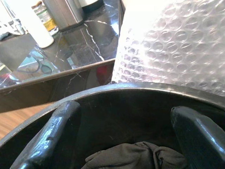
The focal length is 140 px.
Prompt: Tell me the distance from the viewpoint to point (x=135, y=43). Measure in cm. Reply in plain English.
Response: Close to 13.6 centimetres.

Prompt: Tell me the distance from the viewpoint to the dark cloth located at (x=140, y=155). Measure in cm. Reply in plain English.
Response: Close to 20.4 centimetres.

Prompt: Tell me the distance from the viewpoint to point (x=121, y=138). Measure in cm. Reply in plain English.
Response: Close to 21.1 centimetres.

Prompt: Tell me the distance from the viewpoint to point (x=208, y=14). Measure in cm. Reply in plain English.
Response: Close to 9.7 centimetres.

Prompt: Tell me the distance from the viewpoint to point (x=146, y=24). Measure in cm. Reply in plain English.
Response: Close to 11.7 centimetres.

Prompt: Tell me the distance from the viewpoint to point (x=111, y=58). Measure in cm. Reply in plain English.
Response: Close to 33.0 centimetres.

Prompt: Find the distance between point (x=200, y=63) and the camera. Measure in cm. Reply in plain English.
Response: I'd estimate 12.0 centimetres.

